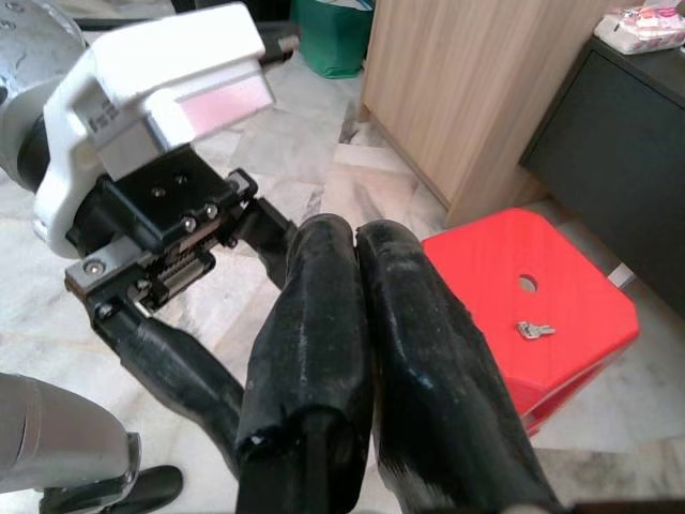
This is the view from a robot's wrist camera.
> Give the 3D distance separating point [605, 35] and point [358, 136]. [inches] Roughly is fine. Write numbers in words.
twenty-nine inches
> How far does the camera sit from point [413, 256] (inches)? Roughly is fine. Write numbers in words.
three inches
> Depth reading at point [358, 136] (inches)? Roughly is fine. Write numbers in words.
fifty-seven inches
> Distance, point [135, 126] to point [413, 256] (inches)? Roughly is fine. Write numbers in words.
three inches
